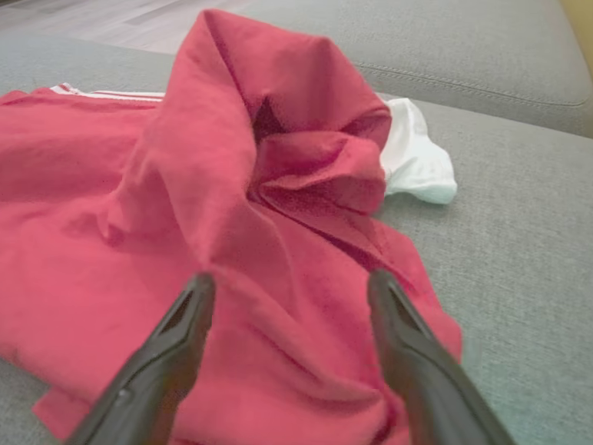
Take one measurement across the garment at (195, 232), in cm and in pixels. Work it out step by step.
Physical span ≈ 17.2 cm
Opposite edges: (49, 426), (336, 48)
Span in the image = √((336 − 49)² + (426 − 48)²) = 475 px
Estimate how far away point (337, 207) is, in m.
0.16
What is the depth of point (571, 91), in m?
0.44
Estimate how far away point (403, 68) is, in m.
0.47
